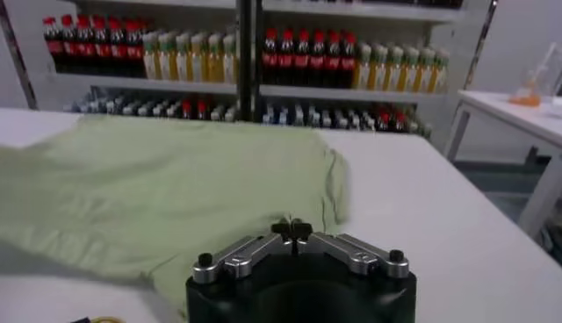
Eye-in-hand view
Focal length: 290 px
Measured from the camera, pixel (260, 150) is 56.2 cm away.
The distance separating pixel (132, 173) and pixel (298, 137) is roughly 32.6 cm.
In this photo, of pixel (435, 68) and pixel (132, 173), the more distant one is pixel (435, 68).
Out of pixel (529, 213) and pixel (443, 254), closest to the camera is pixel (443, 254).
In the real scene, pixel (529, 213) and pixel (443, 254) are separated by 67.1 cm, point to point.
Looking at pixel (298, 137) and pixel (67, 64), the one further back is pixel (67, 64).
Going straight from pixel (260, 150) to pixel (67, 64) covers 129.9 cm.
